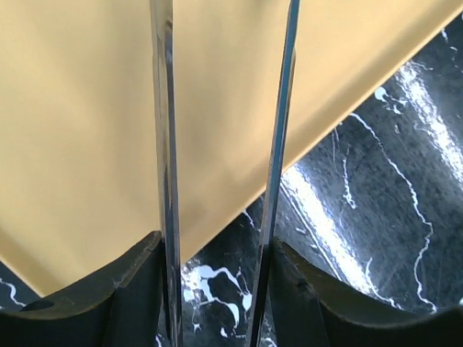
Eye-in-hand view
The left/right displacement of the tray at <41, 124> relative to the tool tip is 9.1 centimeters to the left.
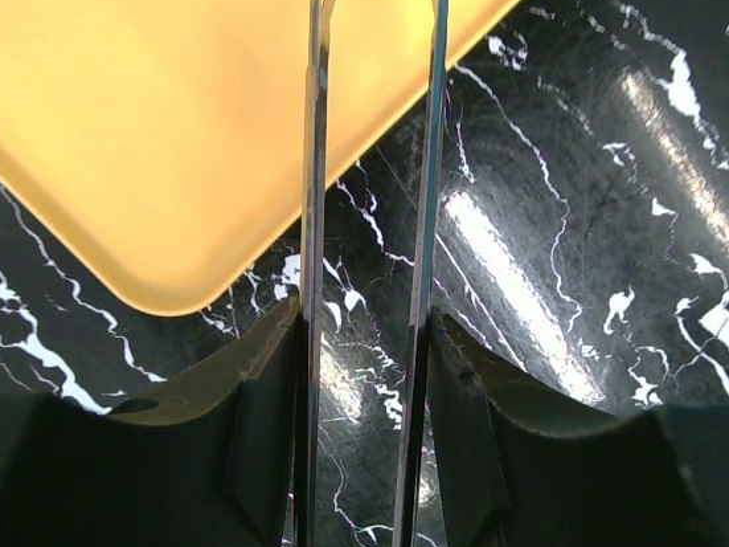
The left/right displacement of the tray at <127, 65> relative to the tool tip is 10.9 centimeters to the left.
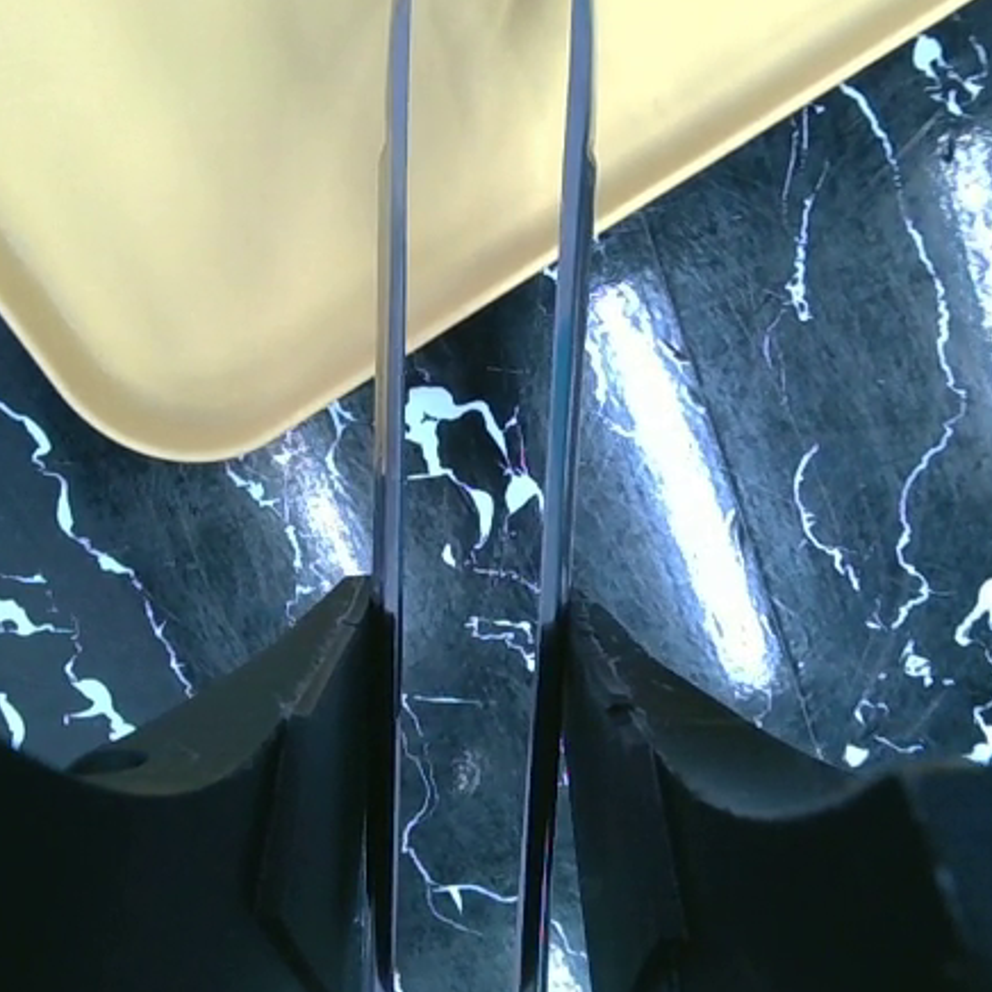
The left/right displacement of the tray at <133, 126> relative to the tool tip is 7.5 centimeters to the left.
